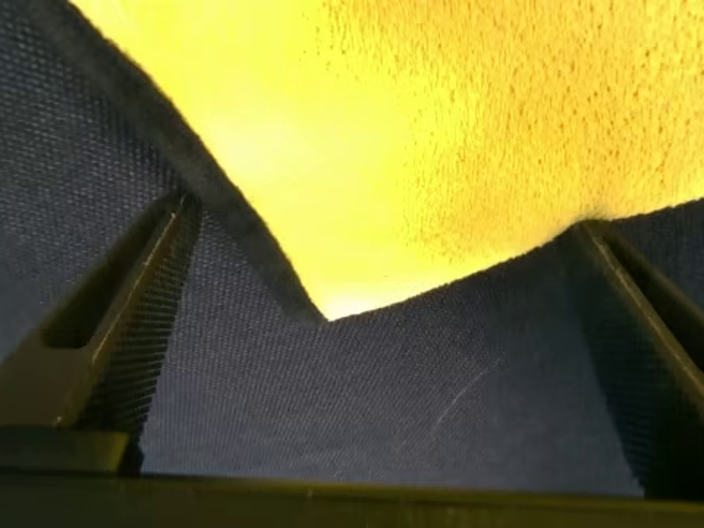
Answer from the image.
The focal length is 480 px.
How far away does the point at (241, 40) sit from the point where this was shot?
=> 0.092 m
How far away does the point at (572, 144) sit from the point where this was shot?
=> 0.105 m
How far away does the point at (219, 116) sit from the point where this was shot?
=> 0.103 m
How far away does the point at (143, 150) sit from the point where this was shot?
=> 0.113 m
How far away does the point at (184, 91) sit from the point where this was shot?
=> 0.099 m
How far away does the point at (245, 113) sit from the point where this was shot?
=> 0.102 m
